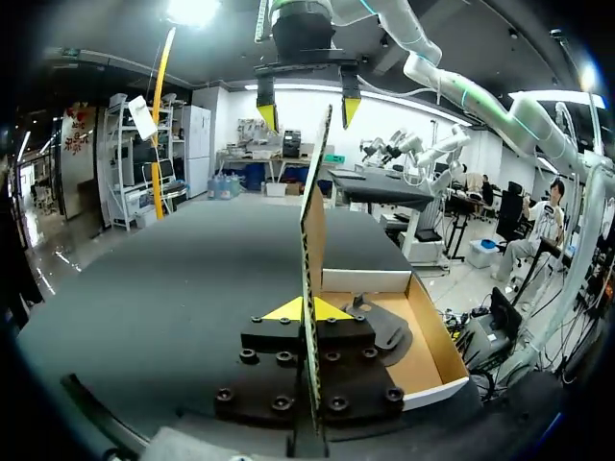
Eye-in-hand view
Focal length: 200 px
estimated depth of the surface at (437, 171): 2.084m
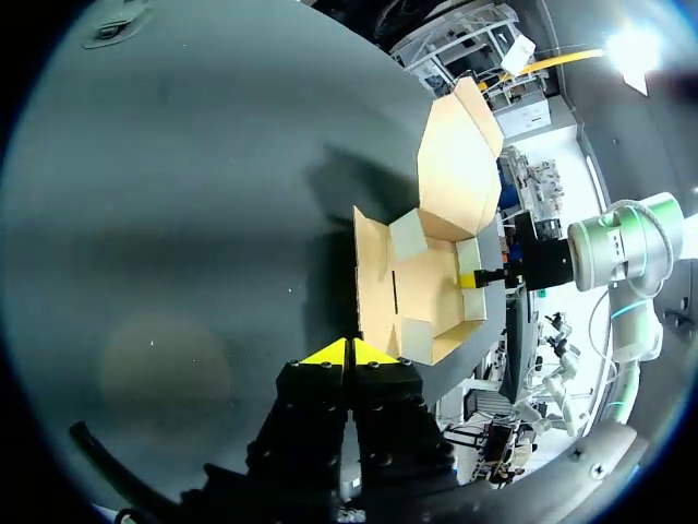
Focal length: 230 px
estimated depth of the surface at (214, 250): 0.124m
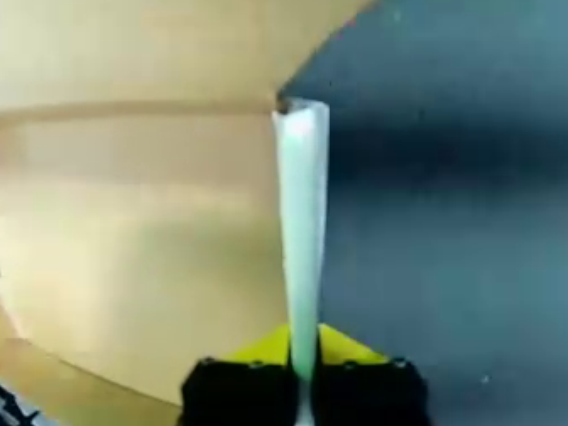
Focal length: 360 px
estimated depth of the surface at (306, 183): 0.067m
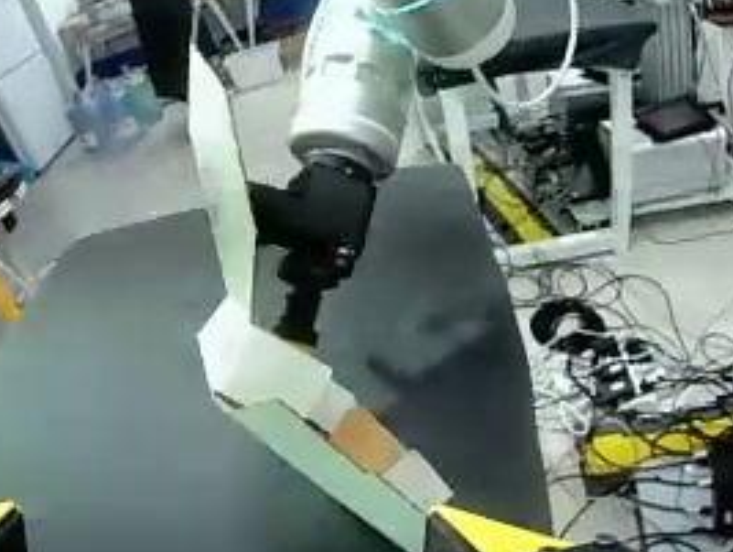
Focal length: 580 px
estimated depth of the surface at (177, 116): 4.051m
